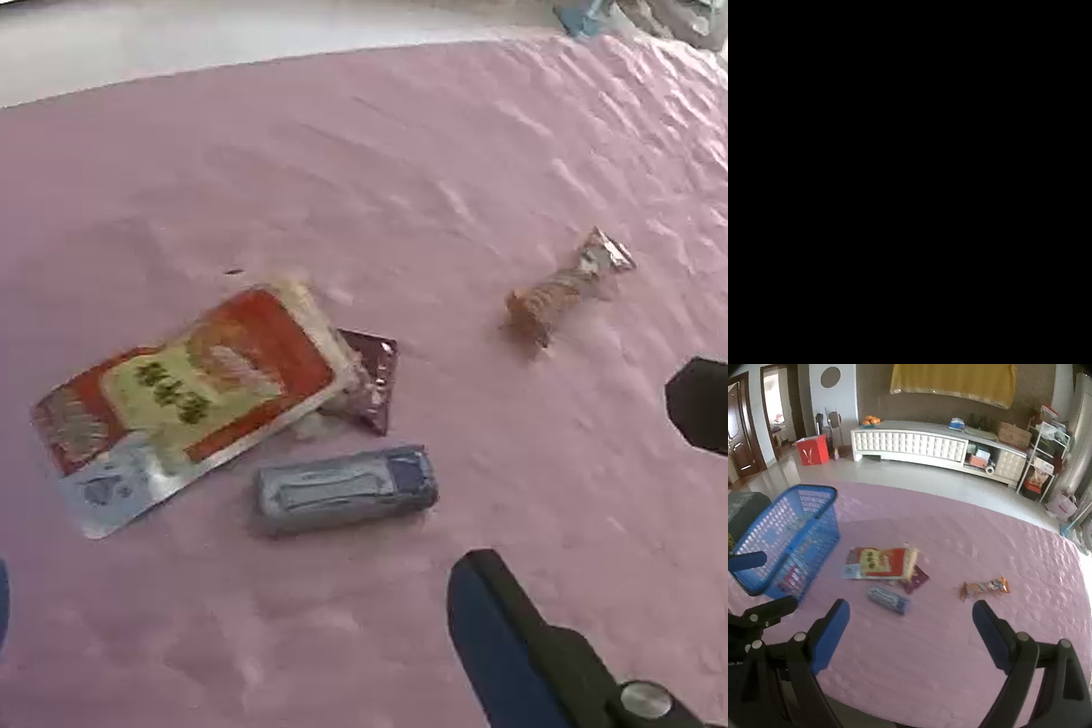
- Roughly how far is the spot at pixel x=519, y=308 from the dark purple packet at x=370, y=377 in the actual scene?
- about 9.3 centimetres
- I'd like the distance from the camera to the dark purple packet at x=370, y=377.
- about 35.1 centimetres
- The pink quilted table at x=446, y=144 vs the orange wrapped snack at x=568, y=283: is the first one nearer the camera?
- no
